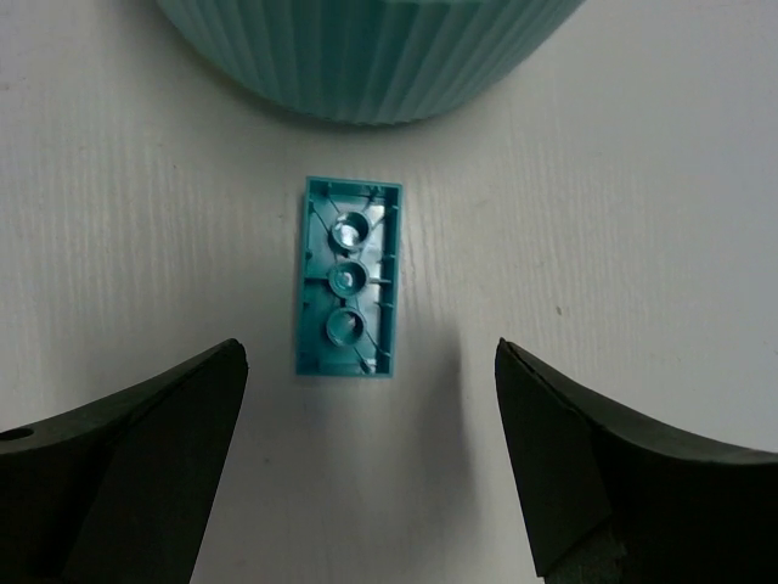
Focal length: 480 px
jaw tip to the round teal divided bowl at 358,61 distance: 0.082 metres
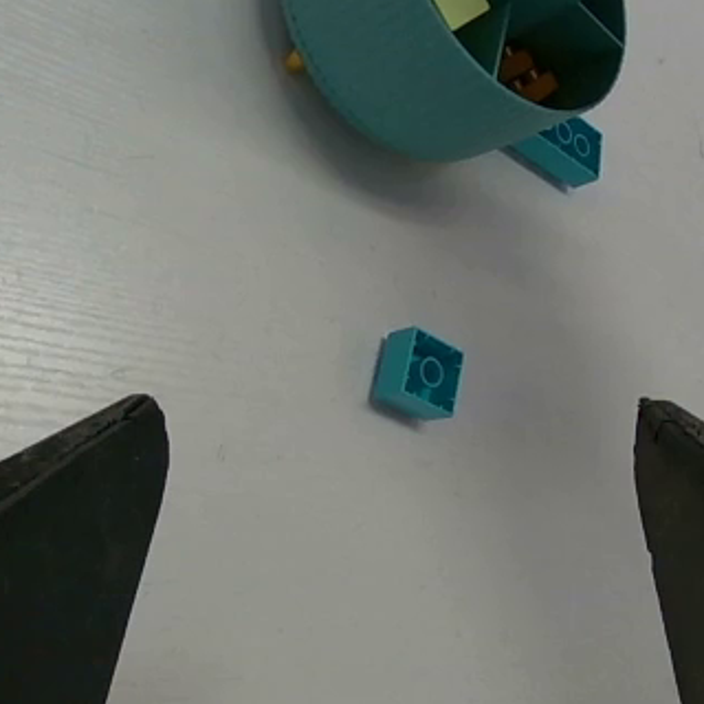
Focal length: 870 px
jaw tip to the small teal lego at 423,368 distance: 0.242 metres
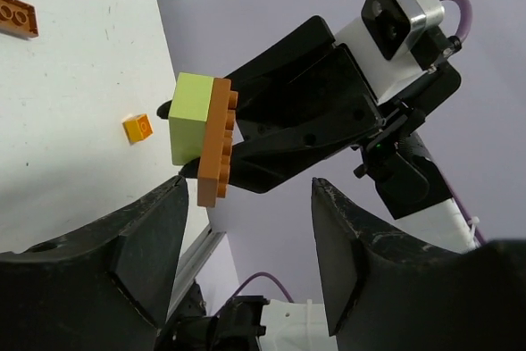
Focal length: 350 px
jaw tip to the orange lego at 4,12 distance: 0.334 metres
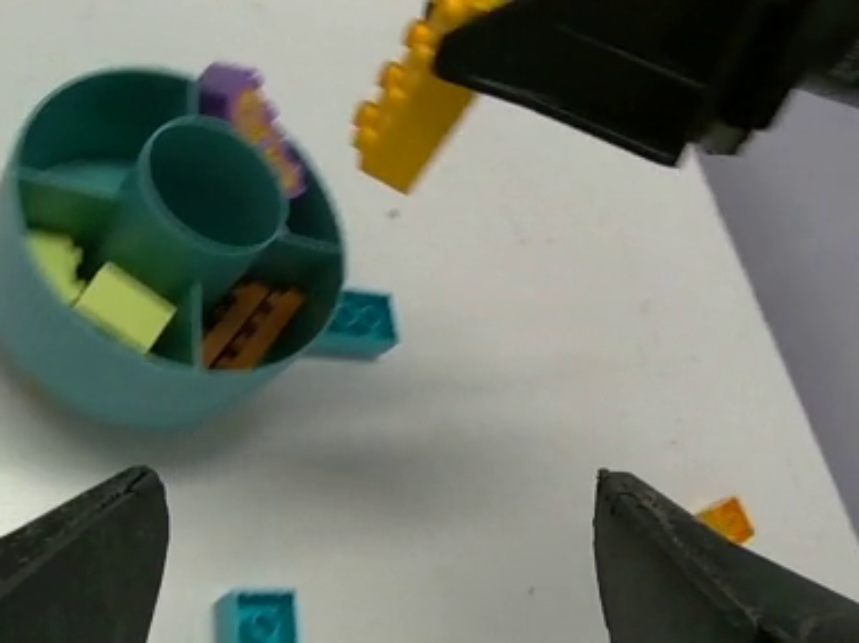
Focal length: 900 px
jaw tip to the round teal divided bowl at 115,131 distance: 0.335 metres
